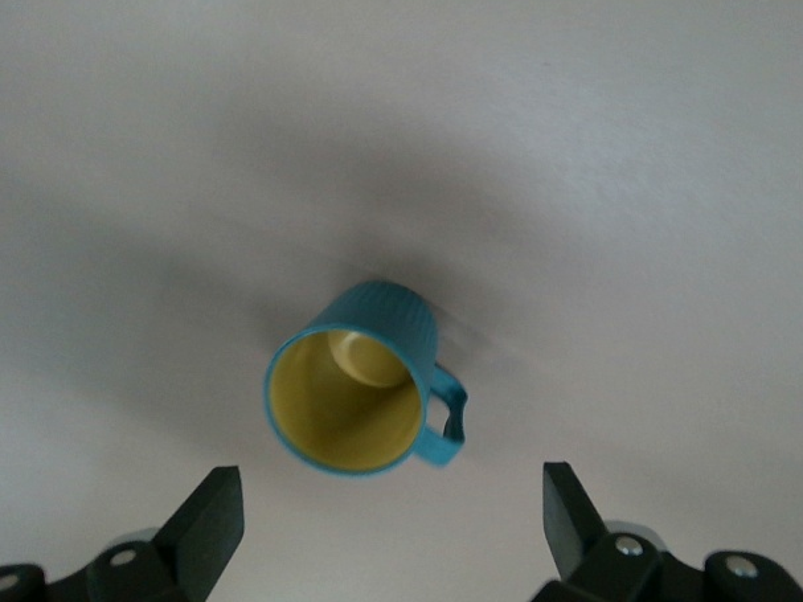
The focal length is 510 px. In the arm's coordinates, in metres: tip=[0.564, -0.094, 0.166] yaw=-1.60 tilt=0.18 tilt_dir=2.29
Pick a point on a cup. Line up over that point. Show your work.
Cup: at (356, 392)
Going straight down, the gripper lands at: (443, 313)
Gap right in the picture ~ -0.054 m
Gap up in the picture ~ -0.046 m
Picture right, in the arm's axes = (cos(yaw), sin(yaw)) = (cos(-1.60), sin(-1.60)) = (-0.029, -1.000)
Picture up, in the arm's axes = (-sin(yaw), cos(yaw)) = (1.000, -0.029)
Move = gap right * picture right + gap up * picture up = -0.054 * (-0.029, -1.000) + (-0.046) * (1.000, -0.029) = (-0.044, 0.055) m
New position = tip + move = (0.564, -0.094) + (-0.044, 0.055) = (0.520, -0.039) m
Length of the move = sqrt((-0.044)**2 + 0.055**2) = 0.070 m
Lined up before the move (within 0.02 m)? 0.070 >= 0.02, so no
